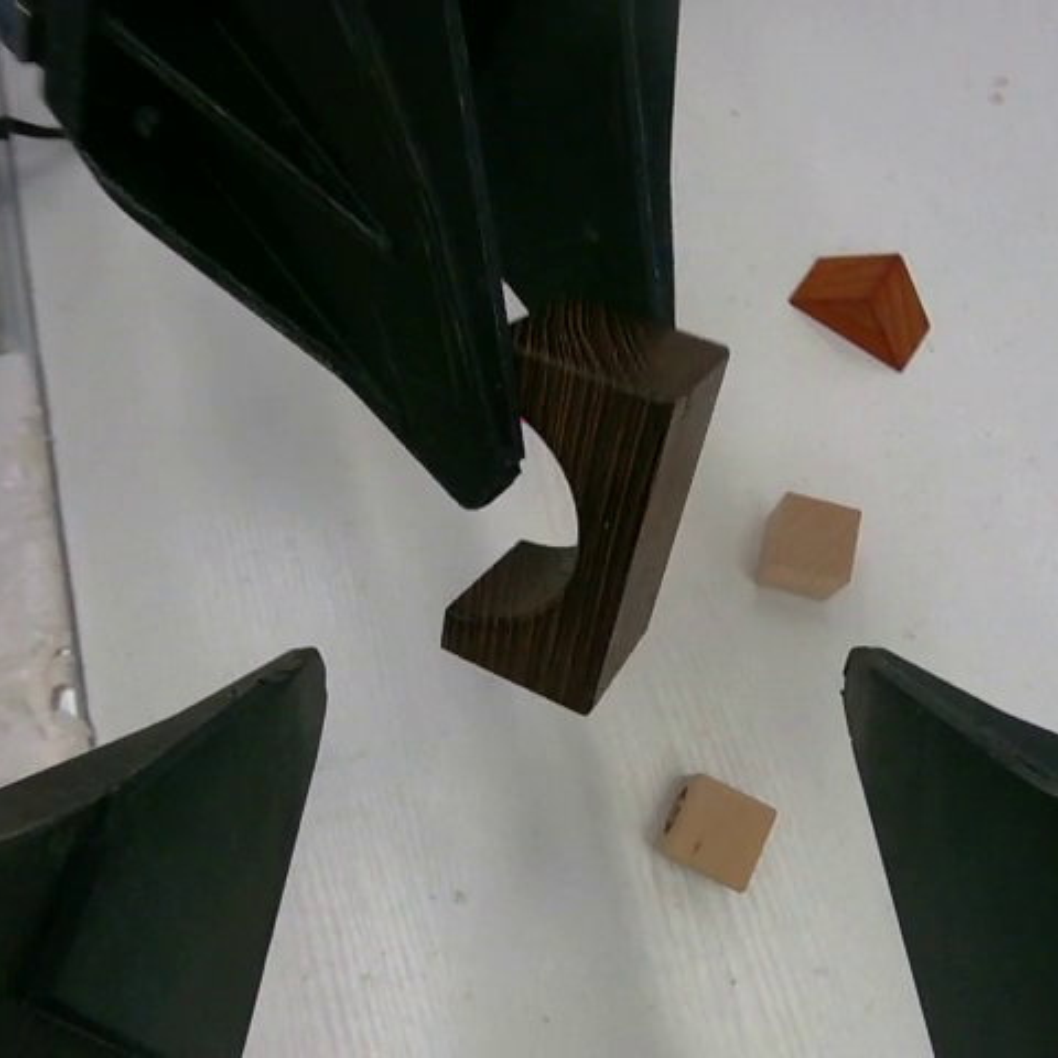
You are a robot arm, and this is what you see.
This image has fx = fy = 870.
the reddish-brown wooden wedge real width:
0.056 metres.
depth to the reddish-brown wooden wedge:
0.362 metres.
the reddish-brown wooden wedge at (862, 307) to the dark brown wooden arch block at (605, 497) dist:
0.276 metres.
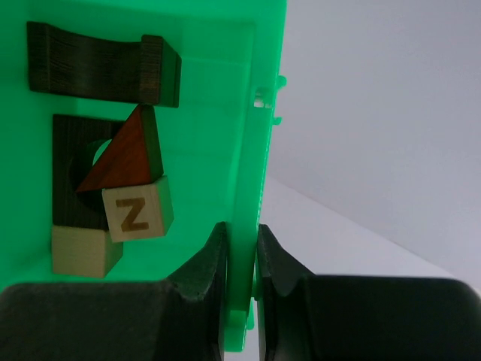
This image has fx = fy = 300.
depth to the dark brown arch block:
0.163 metres.
the reddish-brown triangle at (124, 153) to the green plastic bin at (218, 90) dist:
0.075 metres.
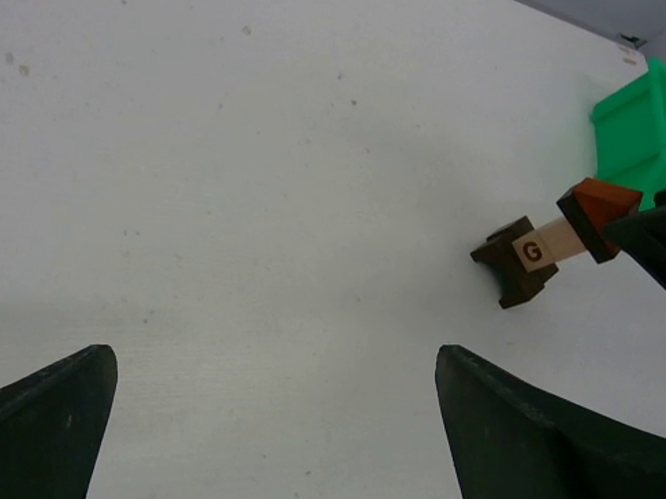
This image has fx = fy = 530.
depth to the light tan block at (544, 246):
0.450 metres.
the dark brown block at (516, 271) to the reddish-brown block at (603, 209) dist:
0.089 metres.
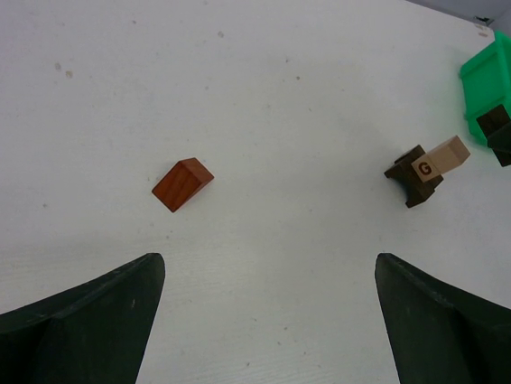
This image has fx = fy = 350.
depth to the red block:
0.338 metres.
